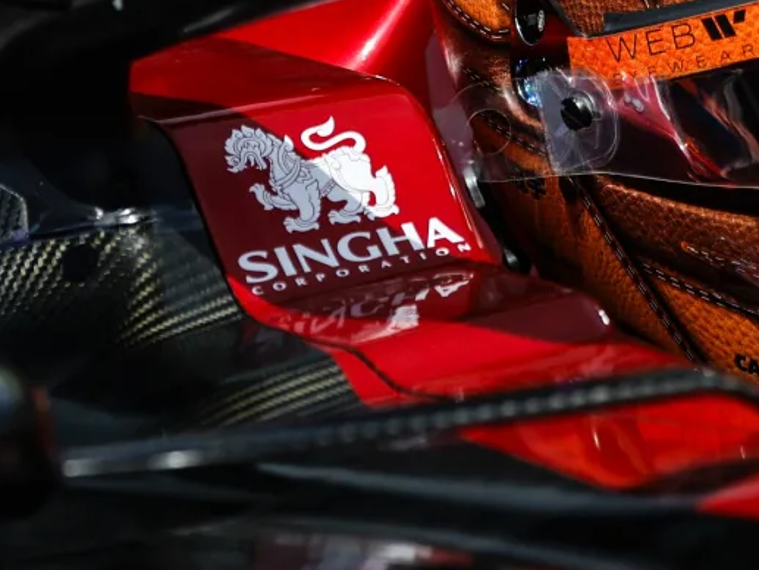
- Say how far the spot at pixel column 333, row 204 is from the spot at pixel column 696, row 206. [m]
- They're about 0.14 meters apart.
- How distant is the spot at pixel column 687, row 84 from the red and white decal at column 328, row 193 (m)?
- It comes to 0.15 meters.
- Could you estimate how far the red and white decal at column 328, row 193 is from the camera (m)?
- The camera is 1.28 meters from the red and white decal at column 328, row 193.
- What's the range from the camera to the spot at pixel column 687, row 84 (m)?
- Somewhere near 1.21 meters.
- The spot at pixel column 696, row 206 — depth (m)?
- Estimated at 1.23 meters.
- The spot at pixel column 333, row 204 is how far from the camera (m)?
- Around 1.28 meters.
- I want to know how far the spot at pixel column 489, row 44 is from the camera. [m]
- It's 1.30 meters away.
